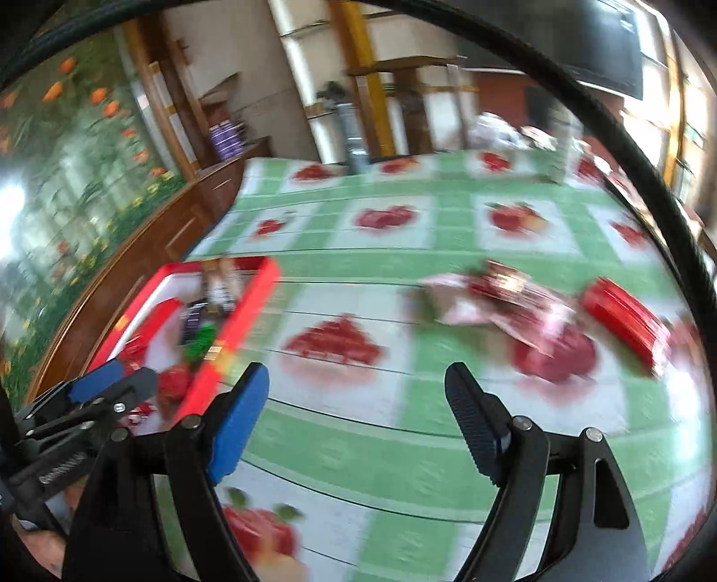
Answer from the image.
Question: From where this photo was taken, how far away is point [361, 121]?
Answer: ~1221 millimetres

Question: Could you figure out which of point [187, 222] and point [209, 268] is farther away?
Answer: point [187, 222]

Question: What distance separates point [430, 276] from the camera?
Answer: ~272 millimetres

